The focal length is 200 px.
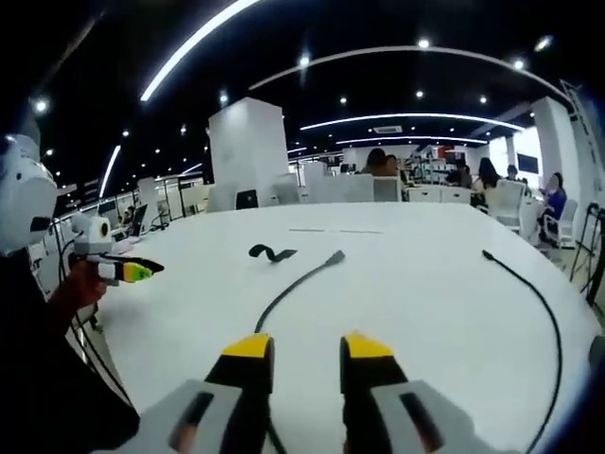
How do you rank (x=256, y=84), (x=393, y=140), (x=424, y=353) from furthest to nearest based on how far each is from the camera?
1. (x=393, y=140)
2. (x=256, y=84)
3. (x=424, y=353)

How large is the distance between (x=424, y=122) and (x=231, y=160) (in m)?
5.499

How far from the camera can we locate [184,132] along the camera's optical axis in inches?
135.40

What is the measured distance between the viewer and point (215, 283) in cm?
32.9

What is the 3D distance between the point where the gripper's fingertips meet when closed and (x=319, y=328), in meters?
0.082

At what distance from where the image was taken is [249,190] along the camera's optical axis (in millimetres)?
2886

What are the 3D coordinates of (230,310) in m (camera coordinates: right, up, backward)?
(-0.102, -0.097, -0.245)

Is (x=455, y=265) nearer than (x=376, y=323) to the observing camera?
No

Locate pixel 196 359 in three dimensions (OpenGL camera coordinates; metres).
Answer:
(-0.113, -0.124, -0.155)

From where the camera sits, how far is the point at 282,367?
0.495ft

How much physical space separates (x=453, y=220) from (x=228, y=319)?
0.681 metres

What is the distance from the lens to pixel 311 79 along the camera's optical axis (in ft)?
8.646

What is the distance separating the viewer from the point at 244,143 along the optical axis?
2803 millimetres

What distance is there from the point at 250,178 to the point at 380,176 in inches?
77.13

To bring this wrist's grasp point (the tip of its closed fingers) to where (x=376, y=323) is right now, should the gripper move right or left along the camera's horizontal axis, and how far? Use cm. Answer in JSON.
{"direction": "right", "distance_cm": 6.6}

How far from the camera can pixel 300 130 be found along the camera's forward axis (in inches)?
201.98

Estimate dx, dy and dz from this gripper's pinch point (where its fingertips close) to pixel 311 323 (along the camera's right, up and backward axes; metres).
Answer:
(-0.004, -0.038, -0.081)

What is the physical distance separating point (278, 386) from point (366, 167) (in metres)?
2.281

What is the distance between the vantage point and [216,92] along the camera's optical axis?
92.93 inches

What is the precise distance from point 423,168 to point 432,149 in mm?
890

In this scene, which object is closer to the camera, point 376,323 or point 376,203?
point 376,323

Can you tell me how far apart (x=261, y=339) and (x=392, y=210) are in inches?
32.01

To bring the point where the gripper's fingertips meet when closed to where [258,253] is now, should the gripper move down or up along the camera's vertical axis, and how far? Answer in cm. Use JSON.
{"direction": "up", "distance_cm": 2.8}

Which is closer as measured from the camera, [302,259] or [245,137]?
[302,259]

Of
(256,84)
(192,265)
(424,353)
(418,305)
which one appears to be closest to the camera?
(424,353)

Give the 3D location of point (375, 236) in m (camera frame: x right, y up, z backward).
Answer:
(0.177, 0.007, -0.475)

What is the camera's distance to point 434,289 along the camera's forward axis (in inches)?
8.78
